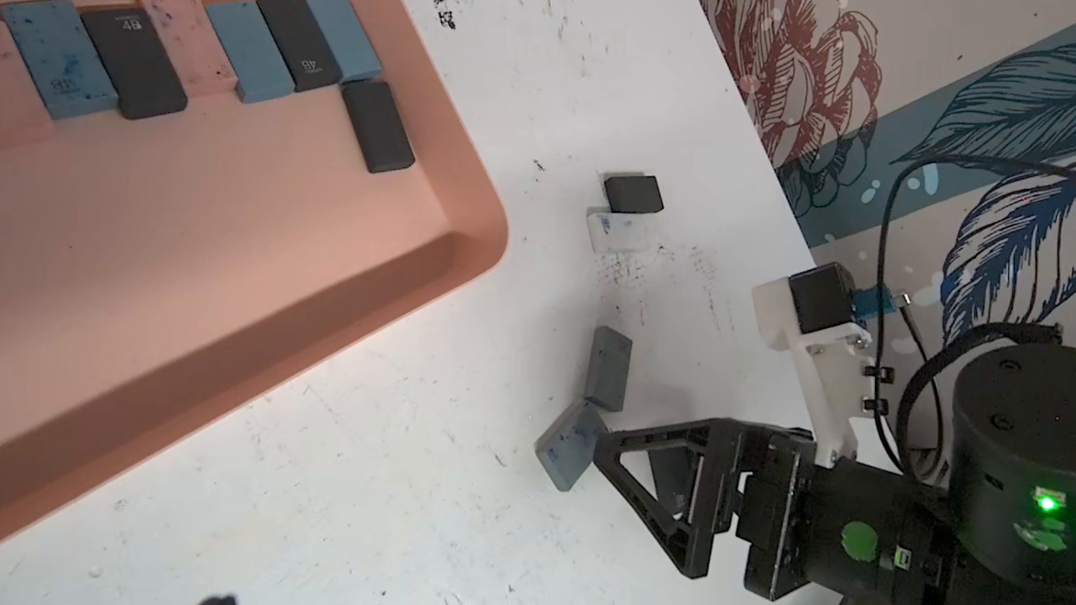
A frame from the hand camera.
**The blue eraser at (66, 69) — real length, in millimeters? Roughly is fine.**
48

